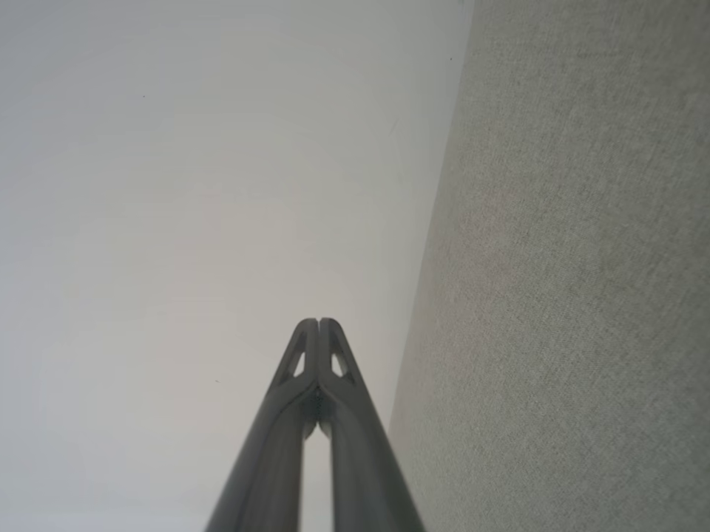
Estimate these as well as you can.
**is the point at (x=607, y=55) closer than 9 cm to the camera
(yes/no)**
No

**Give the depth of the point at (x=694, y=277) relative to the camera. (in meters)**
0.131 m

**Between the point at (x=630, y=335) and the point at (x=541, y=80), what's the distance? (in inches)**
5.7 in

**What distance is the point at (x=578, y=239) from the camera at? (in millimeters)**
184 mm

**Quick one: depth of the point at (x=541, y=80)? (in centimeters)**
21.4 cm

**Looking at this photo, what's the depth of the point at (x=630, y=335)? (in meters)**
0.156 m

